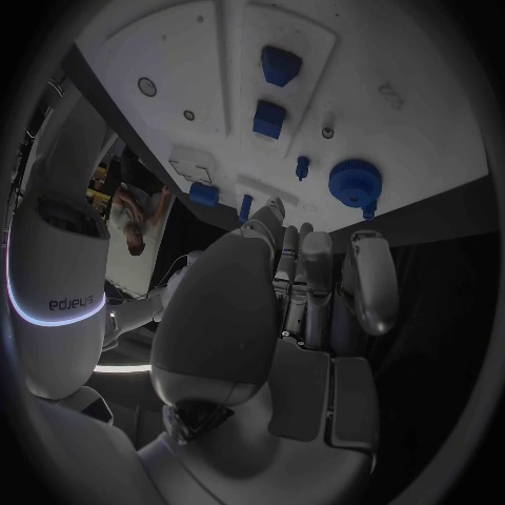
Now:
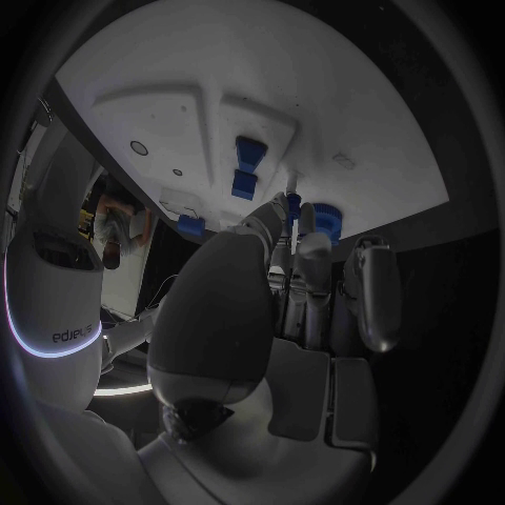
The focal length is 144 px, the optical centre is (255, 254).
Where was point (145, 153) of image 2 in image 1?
[154, 92]
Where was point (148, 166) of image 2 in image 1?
[157, 112]
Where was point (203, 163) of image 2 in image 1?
[219, 96]
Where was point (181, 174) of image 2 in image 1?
[193, 117]
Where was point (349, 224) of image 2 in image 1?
[388, 193]
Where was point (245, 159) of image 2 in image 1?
[275, 65]
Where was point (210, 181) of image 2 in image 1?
[227, 126]
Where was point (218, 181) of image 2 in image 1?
[236, 128]
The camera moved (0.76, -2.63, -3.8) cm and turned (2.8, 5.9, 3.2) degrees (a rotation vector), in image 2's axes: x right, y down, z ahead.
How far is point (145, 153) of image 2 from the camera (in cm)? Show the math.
Same point in image 1: (154, 92)
Lens distortion: too large to triangulate
Depth by eye ≈ 11.8 cm
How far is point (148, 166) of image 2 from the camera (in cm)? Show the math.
Same point in image 1: (157, 112)
Lens distortion: too large to triangulate
Depth by eye ≈ 14.1 cm
